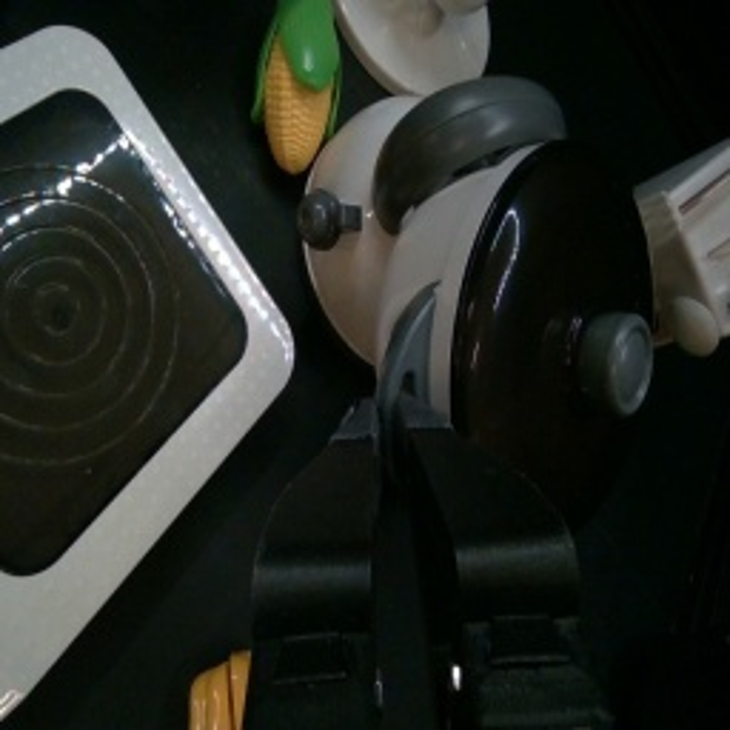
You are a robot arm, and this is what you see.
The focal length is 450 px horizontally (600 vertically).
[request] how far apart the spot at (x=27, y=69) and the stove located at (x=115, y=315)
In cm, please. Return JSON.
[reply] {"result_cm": 8.4}
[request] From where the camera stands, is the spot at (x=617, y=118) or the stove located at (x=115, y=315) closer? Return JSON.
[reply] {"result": "stove located at (x=115, y=315)"}
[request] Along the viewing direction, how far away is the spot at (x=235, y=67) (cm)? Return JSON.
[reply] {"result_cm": 25.9}
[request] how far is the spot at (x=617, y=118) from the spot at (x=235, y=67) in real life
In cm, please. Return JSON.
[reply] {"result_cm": 36.1}
